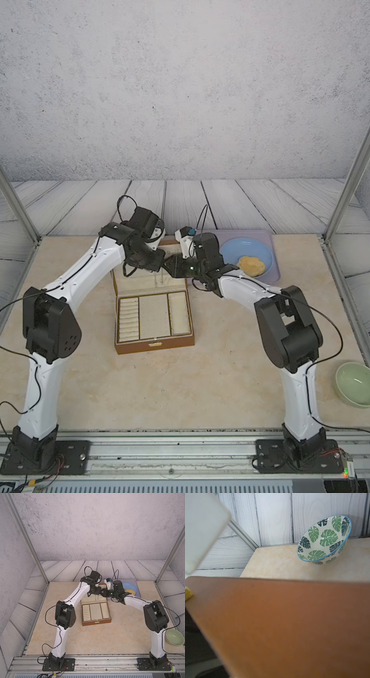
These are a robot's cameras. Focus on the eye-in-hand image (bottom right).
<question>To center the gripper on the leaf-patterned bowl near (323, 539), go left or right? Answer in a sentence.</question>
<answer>Relative to the end effector, the leaf-patterned bowl near (323, 539) falls on the right.</answer>
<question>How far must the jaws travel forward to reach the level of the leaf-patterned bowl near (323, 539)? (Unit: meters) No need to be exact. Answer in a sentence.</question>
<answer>Along the gripper's pointing direction, the leaf-patterned bowl near (323, 539) lies ahead of the fingertips by 0.26 m.</answer>
